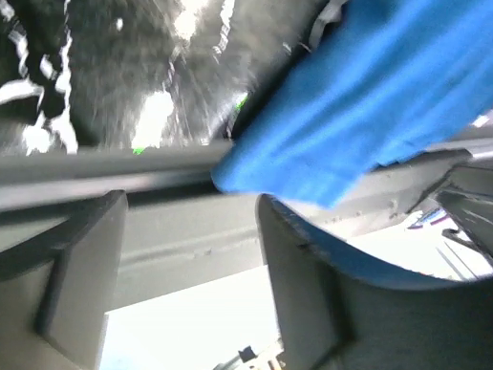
Measured against the claw, the blue cloth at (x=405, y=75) lies right.
In the gripper's forward direction, the gap from the tips to the blue cloth measures 2 inches.
